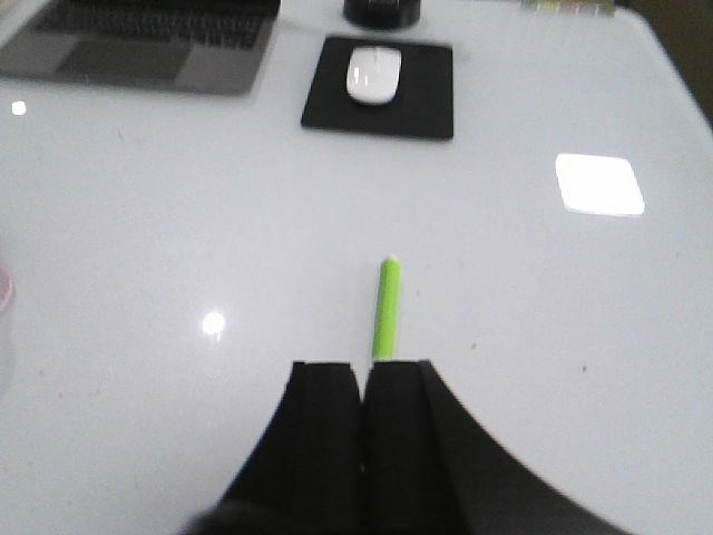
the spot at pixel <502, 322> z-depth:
43 centimeters
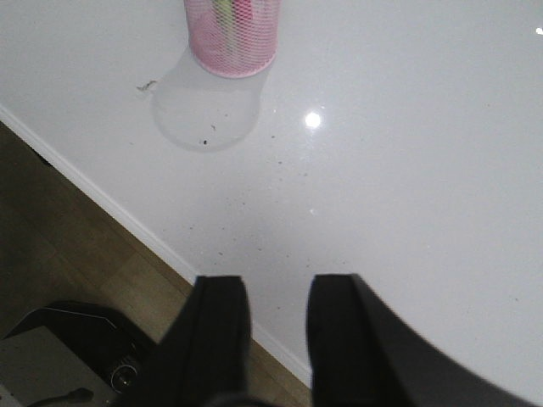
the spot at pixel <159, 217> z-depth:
33 centimeters
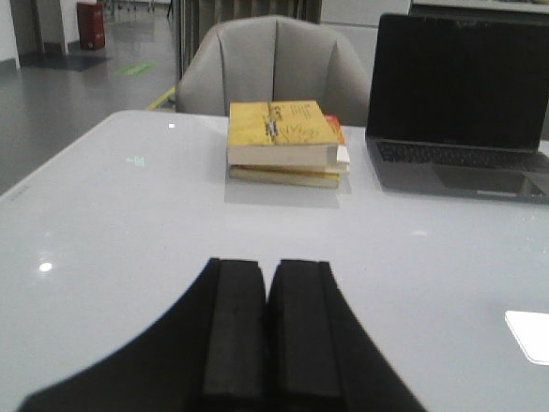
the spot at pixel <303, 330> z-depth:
9 centimeters
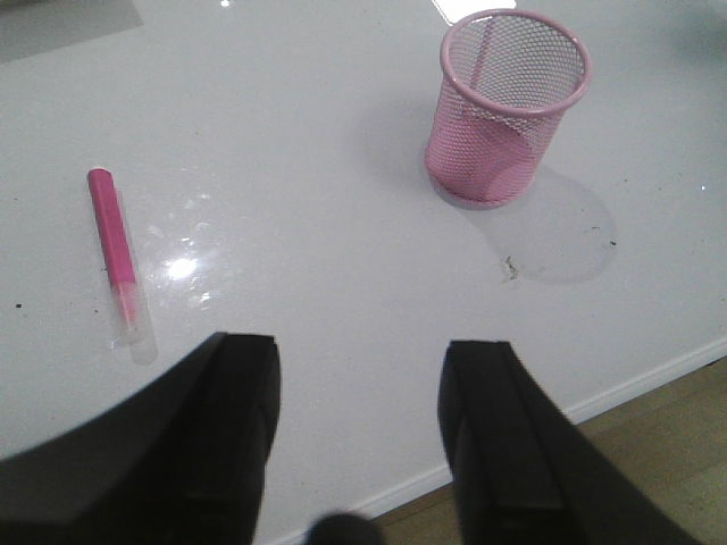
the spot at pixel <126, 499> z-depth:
7 centimeters
